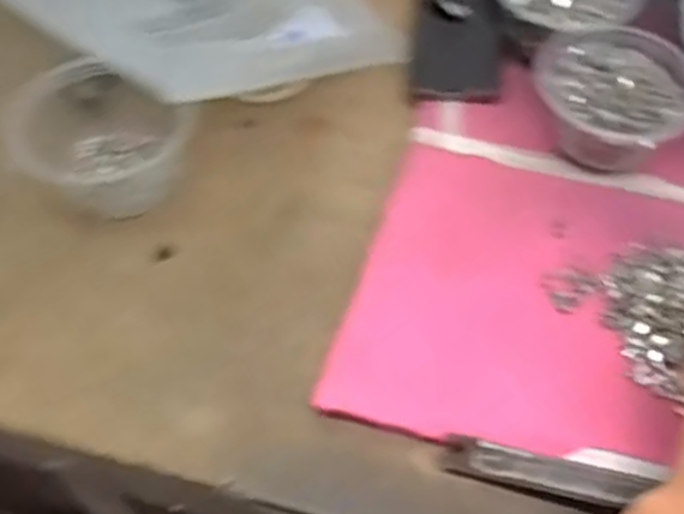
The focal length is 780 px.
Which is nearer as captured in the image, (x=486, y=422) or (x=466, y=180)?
(x=486, y=422)

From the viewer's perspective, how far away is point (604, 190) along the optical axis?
1.761 ft

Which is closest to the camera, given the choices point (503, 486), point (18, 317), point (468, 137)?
point (503, 486)

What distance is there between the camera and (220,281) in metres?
0.517

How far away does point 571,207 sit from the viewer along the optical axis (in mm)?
529

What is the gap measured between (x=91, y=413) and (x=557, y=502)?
10.62 inches

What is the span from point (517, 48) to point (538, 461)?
0.339 metres

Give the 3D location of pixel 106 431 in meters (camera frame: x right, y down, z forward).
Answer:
(-0.133, 0.100, 0.459)

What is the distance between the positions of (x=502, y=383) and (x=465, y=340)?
0.036 meters

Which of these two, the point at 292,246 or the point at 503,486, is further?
the point at 292,246

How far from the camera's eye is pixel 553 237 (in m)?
0.518

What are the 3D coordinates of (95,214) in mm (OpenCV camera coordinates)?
(-166, -29, 550)

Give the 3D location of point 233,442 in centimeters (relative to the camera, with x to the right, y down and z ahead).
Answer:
(-6.2, 10.7, 45.5)

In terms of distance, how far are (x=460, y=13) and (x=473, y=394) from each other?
1.075 ft

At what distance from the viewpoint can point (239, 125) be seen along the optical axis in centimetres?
59.9

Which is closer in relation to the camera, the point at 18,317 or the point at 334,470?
the point at 334,470

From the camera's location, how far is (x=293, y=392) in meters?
0.467

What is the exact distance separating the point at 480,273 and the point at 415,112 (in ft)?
0.505

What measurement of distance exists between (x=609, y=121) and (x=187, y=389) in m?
0.324

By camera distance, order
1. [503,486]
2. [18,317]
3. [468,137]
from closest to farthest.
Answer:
[503,486] → [18,317] → [468,137]

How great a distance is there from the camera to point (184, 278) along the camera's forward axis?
0.520 m

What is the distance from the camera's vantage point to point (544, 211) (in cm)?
52.9

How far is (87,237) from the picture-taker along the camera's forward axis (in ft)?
1.789
